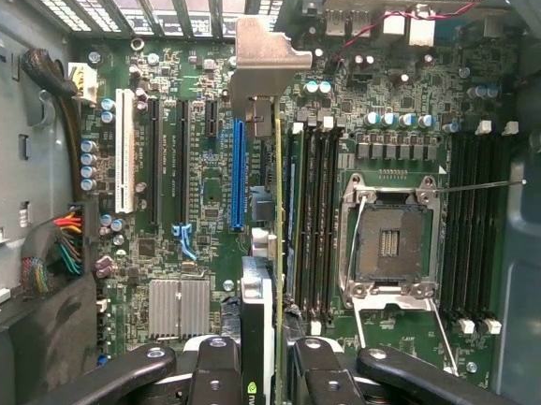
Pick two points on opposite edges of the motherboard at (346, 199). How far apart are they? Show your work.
True span ~ 31.2 cm
Edges: (82, 183), (500, 209)
Apparent span = sqrt((500 - 82)**2 + (209 - 183)**2) = 419 px
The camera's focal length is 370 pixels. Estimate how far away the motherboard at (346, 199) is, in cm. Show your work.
Depth = focal length * true span / apparent span = 370 * 31.2 / 419 = 27.6 cm
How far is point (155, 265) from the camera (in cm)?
27.6
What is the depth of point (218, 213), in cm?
27.5
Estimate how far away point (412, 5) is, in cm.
23.7
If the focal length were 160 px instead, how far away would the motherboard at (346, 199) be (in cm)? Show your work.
Depth = focal length * true span / apparent span = 160 * 31.2 / 419 = 11.9 cm
